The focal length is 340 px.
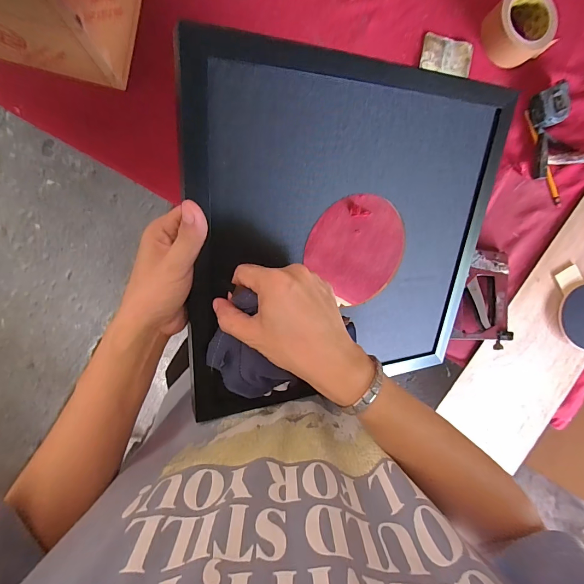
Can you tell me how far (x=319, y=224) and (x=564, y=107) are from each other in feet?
1.560

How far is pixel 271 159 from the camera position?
0.971ft

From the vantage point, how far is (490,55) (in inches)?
23.44

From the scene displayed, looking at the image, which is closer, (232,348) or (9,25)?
(232,348)

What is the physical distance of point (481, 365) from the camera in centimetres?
61.7

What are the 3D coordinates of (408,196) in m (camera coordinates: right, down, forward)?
(0.123, -0.101, 0.364)

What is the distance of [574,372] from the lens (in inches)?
25.36

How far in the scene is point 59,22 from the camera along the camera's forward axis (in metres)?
0.391

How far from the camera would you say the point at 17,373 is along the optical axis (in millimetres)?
1221

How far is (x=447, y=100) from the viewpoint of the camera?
340 mm

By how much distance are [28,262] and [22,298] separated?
12.9 cm

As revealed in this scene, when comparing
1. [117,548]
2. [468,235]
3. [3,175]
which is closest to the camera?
[117,548]

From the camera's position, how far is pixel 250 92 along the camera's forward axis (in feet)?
0.881

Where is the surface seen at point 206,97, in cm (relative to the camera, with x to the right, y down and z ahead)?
(-6.3, -14.3, 25.3)

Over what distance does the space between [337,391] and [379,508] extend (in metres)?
0.094

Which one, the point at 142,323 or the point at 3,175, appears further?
the point at 3,175

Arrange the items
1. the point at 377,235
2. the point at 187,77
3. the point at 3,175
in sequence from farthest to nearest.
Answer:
the point at 3,175
the point at 377,235
the point at 187,77

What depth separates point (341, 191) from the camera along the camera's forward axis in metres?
0.333

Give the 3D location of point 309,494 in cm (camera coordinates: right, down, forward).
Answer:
(1.3, 15.1, 25.8)

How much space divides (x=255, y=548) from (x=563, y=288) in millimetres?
689

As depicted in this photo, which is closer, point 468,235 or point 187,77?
point 187,77

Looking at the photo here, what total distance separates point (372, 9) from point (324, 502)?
0.713 metres

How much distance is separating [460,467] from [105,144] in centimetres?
75.4
